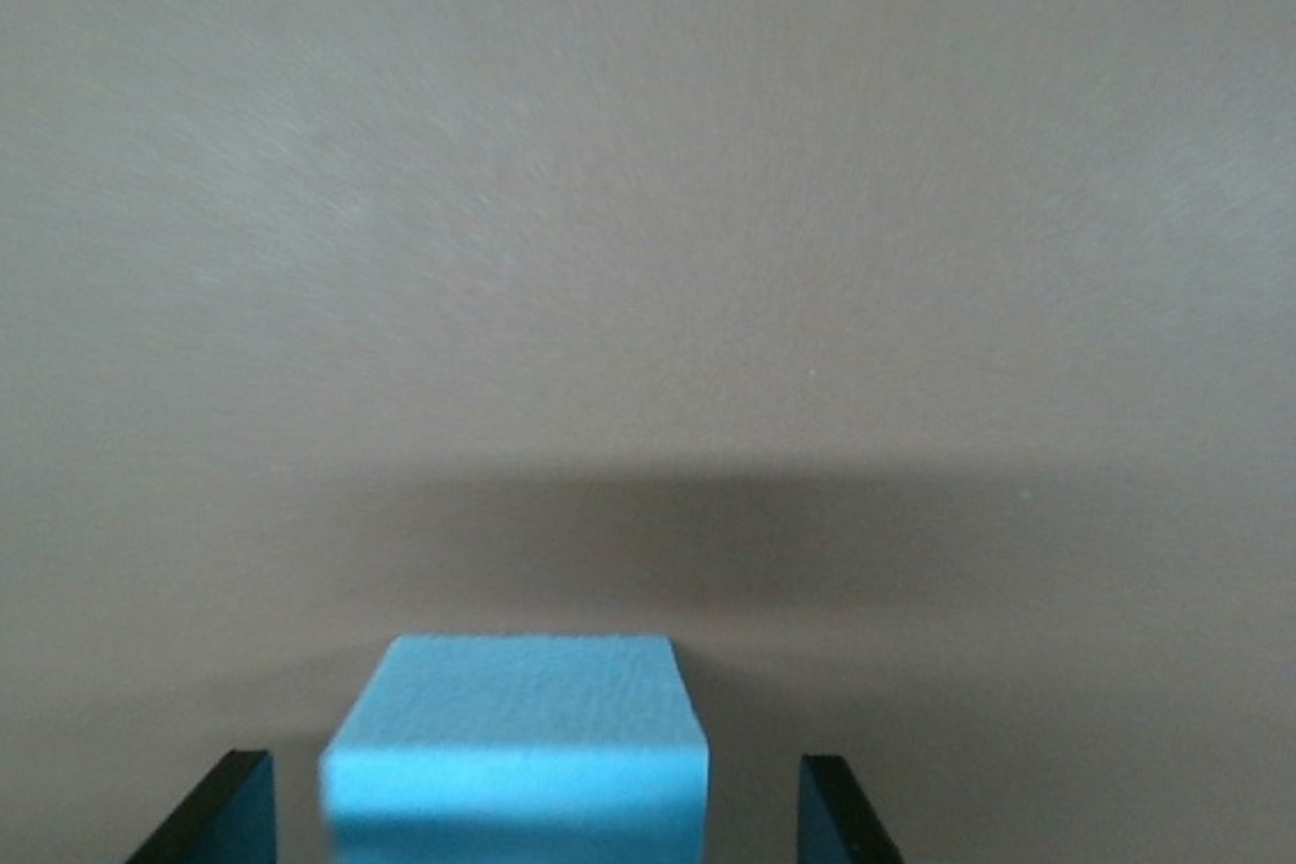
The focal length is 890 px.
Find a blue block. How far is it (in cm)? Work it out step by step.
Location: (513, 780)
Edge pixels: (322, 806), (704, 806)
Span in the image = 704 - 322 = 382 px
True span ~ 5.9 cm
Depth = focal length * true span / span in the image = 890 * 5.9 / 382 = 13.7 cm
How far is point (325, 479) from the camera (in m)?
0.19
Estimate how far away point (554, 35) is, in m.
0.18
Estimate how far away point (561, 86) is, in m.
0.18
